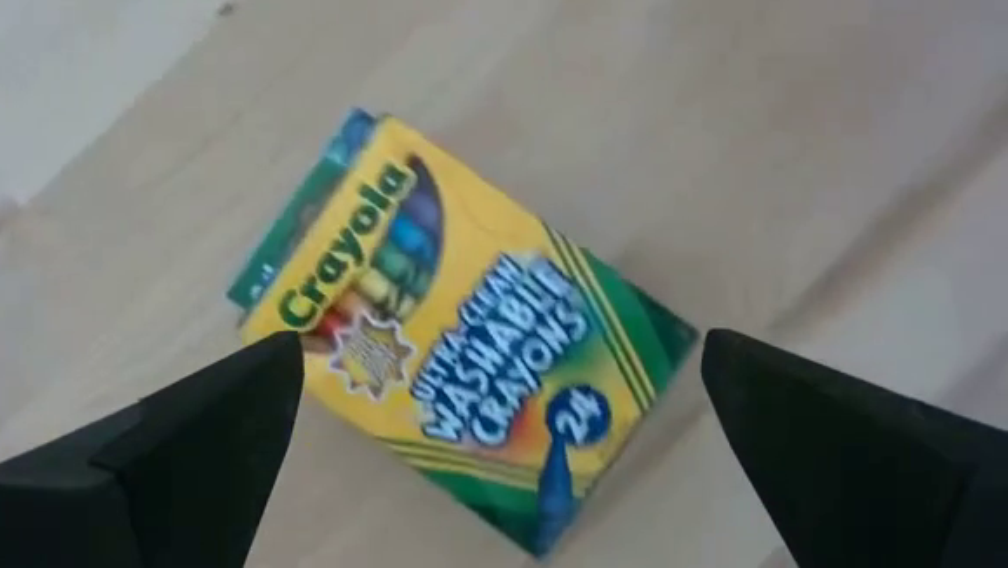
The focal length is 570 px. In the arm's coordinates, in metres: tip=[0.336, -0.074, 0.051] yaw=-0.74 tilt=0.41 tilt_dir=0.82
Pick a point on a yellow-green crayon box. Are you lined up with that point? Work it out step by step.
Yellow-green crayon box: at (469, 359)
Going straight down, the gripper lands at: (495, 341)
Offset right in the image ≈ -0.007 m
Offset up in the image ≈ -0.005 m
Image right, in the arm's axes = (cos(yaw), sin(yaw)) = (cos(-0.74), sin(-0.74)) = (0.738, -0.674)
Image up, in the arm's axes = (-sin(yaw), cos(yaw)) = (0.674, 0.738)
Move = offset right × image right + offset up × image up = -0.007 × (0.738, -0.674) + (-0.005) × (0.674, 0.738) = (-0.009, 0.001) m
Target = tip + move = (0.336, -0.074) + (-0.009, 0.001) = (0.327, -0.073) m
Distance to move = √((-0.009)² + 0.001²) = 0.009 m
Lined up (within 0.02 m)? 0.009 < 0.02, so yes
